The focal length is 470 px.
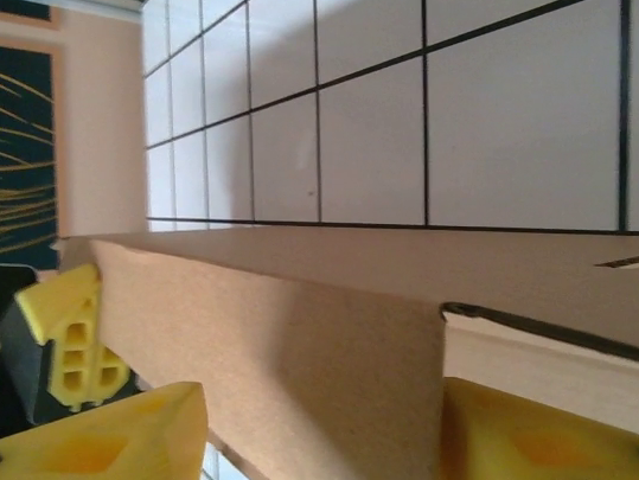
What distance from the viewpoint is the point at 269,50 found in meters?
0.388

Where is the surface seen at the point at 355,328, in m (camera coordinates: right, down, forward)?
(0.006, 0.015, 0.082)

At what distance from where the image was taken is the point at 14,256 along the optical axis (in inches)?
24.36

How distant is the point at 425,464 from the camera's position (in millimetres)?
74

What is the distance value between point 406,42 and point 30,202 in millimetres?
576

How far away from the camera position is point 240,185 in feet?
1.452

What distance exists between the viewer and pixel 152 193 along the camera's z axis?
0.652 metres

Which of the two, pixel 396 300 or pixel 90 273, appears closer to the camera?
pixel 396 300

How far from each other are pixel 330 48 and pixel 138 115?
476mm

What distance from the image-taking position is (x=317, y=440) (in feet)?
0.297

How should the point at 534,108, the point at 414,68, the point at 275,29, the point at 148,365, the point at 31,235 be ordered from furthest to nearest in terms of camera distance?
the point at 31,235, the point at 275,29, the point at 414,68, the point at 534,108, the point at 148,365

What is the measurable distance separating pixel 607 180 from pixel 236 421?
0.174 m

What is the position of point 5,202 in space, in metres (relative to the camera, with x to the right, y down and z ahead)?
(-0.422, -0.051, 0.611)

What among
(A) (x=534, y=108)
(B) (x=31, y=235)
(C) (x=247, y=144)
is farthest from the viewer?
(B) (x=31, y=235)

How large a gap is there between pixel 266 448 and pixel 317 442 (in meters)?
0.019

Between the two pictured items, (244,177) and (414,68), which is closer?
(414,68)

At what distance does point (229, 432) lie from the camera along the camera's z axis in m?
0.116

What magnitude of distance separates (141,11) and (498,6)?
575 millimetres

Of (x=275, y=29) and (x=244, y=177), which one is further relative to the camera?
(x=244, y=177)

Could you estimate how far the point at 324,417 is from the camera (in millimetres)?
89

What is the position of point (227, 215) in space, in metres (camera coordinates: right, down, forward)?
(-0.094, -0.025, 0.470)

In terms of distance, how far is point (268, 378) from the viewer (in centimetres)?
10.3
